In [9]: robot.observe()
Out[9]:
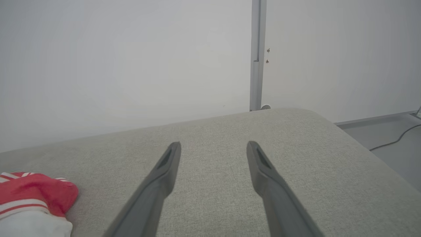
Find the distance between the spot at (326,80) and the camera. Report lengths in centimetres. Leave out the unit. 73
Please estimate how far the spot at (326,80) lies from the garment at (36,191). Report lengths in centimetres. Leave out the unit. 96
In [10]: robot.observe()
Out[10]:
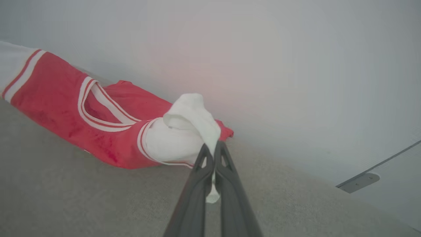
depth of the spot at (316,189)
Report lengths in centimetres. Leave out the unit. 29
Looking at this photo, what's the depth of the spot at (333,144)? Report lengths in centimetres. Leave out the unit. 43
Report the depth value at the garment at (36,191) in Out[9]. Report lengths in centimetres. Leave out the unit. 21
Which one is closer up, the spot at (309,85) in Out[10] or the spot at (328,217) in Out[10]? spot at (328,217) in Out[10]
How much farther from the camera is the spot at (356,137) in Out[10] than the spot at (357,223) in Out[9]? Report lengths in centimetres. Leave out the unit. 20
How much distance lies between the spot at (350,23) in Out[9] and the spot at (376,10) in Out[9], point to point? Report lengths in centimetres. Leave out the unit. 13
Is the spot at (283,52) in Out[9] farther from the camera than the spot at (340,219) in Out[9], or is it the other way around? spot at (283,52) in Out[9]
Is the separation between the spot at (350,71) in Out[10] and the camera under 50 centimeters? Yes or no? Yes.
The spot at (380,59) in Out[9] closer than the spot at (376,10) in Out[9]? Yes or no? No.
